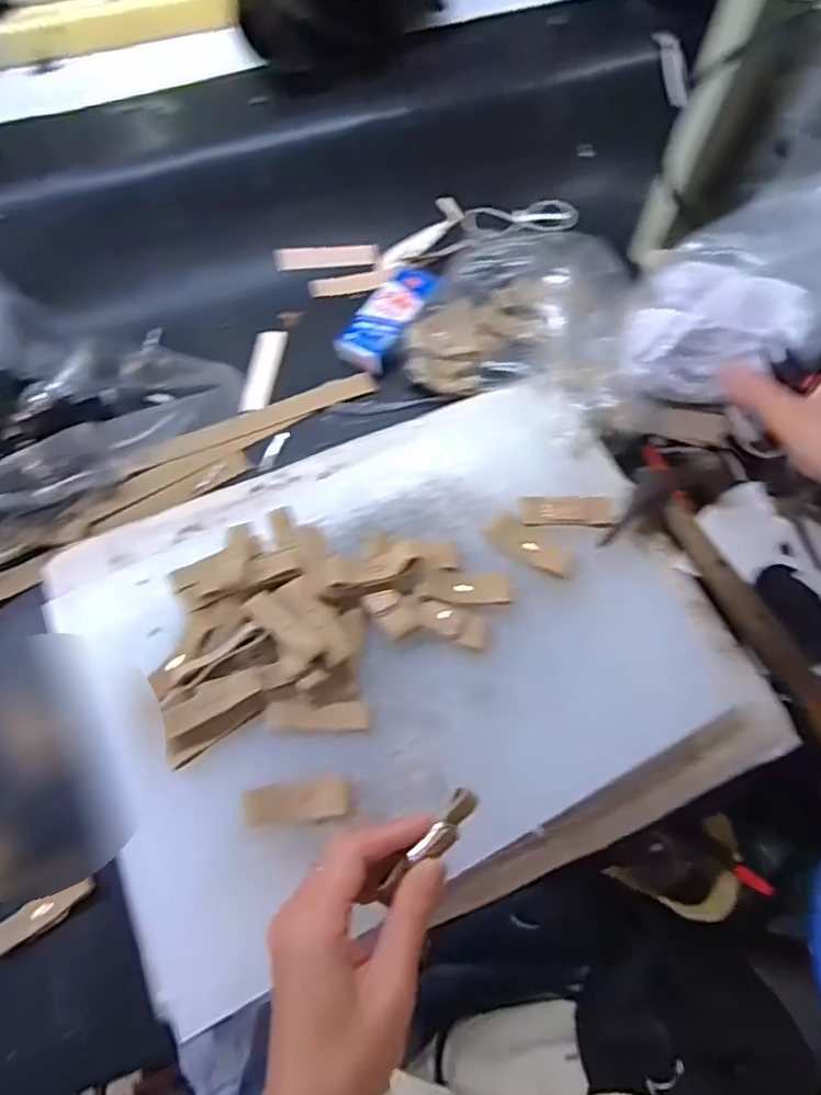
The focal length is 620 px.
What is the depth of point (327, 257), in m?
0.58
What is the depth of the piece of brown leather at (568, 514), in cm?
41.7
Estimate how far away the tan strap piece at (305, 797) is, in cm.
34.5
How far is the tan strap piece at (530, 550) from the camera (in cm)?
40.7
